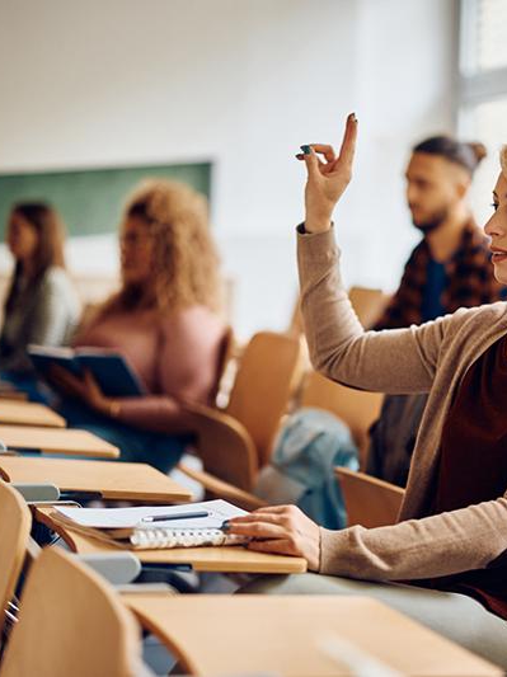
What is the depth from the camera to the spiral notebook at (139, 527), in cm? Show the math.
Opposite edges: (65, 522), (247, 512)
True span parallel to the image plane: about 28.0 cm
Span in the image = sqrt((247 - 65)^2 + (522 - 512)^2) = 182 px
Focal length: about 1170 px
Distance from the camera = focal length * true span / span in the image = 1170 * 28.0 / 182 = 180.0 cm
